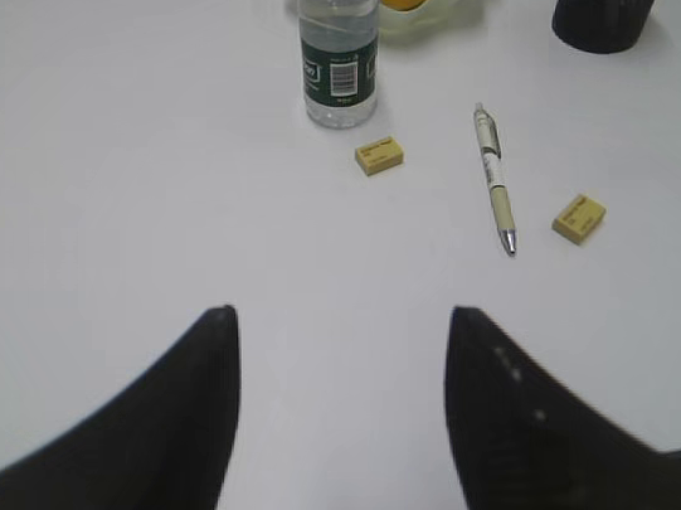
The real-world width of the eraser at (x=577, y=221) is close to 0.022 m.
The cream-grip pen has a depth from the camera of 0.487 m.
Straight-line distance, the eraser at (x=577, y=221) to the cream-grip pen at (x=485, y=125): 0.108 m.
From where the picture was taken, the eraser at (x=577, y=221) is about 0.419 m away.
